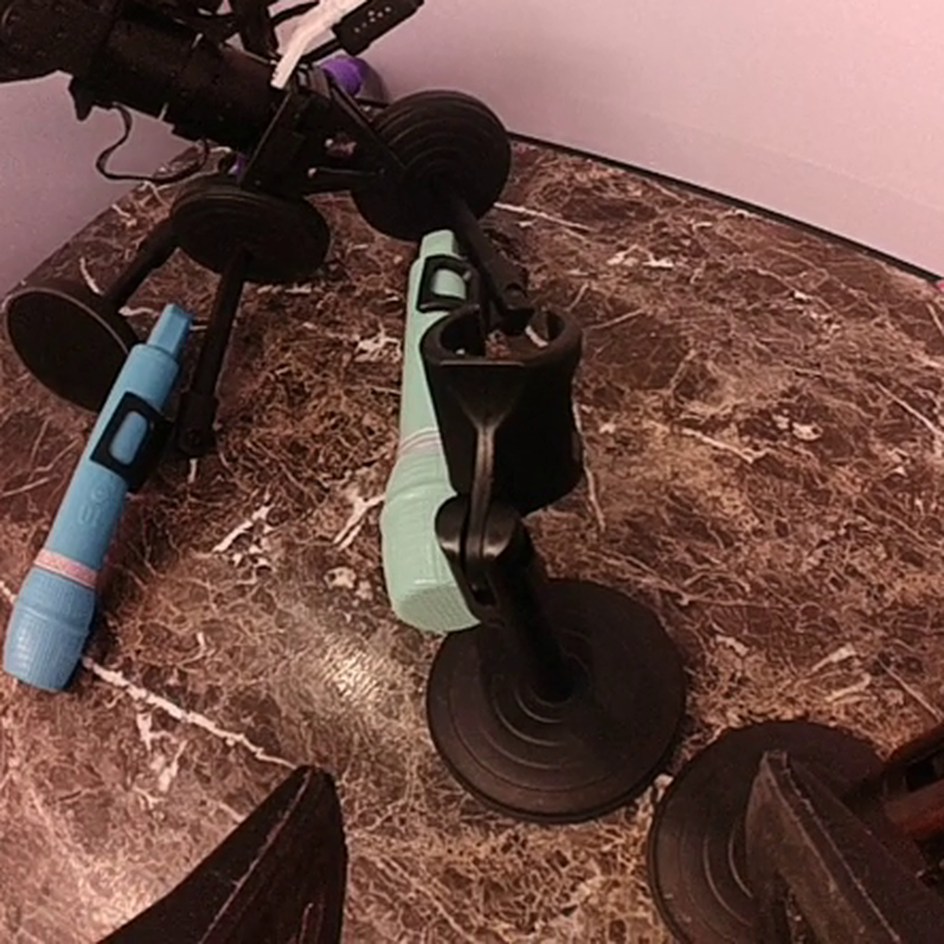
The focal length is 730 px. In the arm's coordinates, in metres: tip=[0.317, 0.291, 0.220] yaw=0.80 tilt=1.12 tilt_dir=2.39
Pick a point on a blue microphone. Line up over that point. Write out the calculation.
Blue microphone: at (56, 604)
Spot straight below the gripper: (578, 883)
Gap right in the picture ≈ -0.260 m
Gap up in the picture ≈ 0.107 m
Picture right, in the arm's axes = (cos(yaw), sin(yaw)) = (cos(0.80), sin(0.80)) = (0.697, 0.717)
Picture up, in the arm's axes = (-sin(yaw), cos(yaw)) = (-0.717, 0.697)
Move = gap right × picture right + gap up × picture up = -0.260 × (0.697, 0.717) + 0.107 × (-0.717, 0.697) = (-0.258, -0.112) m
New position = tip + move = (0.317, 0.291) + (-0.258, -0.112) = (0.059, 0.179) m
Distance to move = √((-0.258)² + (-0.112)²) = 0.281 m
Lined up before the move (within 0.02 m)? 0.281 ≥ 0.02, so no
